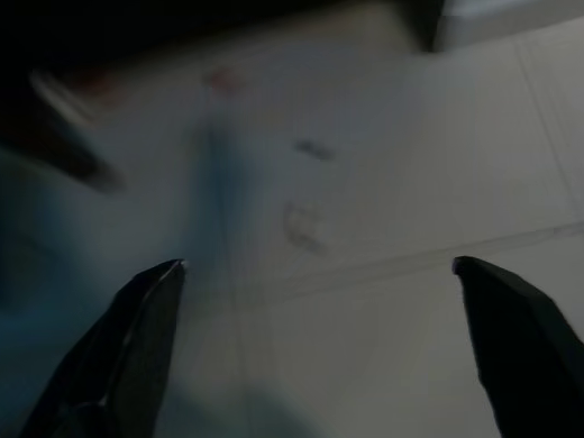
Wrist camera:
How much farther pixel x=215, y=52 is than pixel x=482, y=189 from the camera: one hundred twenty millimetres.
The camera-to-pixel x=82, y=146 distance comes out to eight hundred seventy-two millimetres.
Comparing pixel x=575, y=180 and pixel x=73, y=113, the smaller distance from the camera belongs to pixel x=575, y=180.
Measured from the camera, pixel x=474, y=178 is seven hundred ninety-two millimetres away.
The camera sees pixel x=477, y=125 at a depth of eight hundred eleven millimetres.
